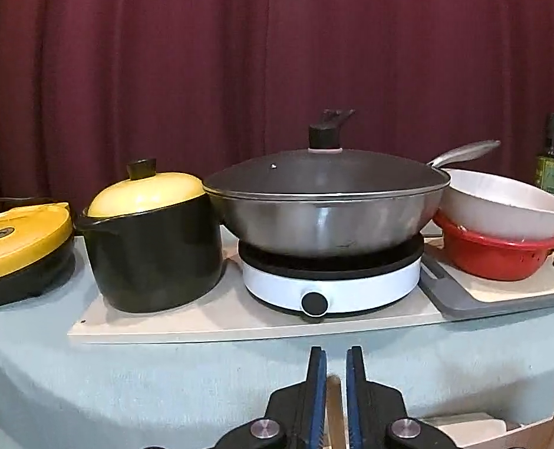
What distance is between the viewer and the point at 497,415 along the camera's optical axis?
1.127ft

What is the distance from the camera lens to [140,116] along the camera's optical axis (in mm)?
819

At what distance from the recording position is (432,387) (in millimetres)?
344

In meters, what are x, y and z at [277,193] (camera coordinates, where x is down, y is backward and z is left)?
(-0.031, -0.364, -0.001)

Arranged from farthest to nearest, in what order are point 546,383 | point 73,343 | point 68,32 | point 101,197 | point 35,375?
point 68,32 → point 101,197 → point 73,343 → point 35,375 → point 546,383

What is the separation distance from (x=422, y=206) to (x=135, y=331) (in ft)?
1.290

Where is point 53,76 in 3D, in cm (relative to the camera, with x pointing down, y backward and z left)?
(-39.5, -75.8, 59.2)

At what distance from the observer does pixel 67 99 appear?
0.765 metres

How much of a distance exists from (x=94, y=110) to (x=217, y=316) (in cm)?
64.6

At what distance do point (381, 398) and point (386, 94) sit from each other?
32.28 inches

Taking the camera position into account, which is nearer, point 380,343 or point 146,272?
point 380,343

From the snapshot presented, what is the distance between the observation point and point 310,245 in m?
0.389

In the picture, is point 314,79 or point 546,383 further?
point 314,79

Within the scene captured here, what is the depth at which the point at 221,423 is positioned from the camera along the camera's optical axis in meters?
0.354

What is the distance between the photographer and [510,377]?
33.5cm

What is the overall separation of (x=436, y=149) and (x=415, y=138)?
6.2 cm

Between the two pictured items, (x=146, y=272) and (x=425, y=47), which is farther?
(x=425, y=47)

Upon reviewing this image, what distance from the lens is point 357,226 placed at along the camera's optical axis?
1.218 feet

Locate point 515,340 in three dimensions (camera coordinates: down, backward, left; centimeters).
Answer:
(14.5, -37.6, -30.5)

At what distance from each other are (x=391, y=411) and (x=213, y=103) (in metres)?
0.824

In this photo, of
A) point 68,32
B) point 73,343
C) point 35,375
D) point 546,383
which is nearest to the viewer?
point 546,383

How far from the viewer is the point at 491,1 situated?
0.694m

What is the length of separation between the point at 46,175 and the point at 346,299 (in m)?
0.875
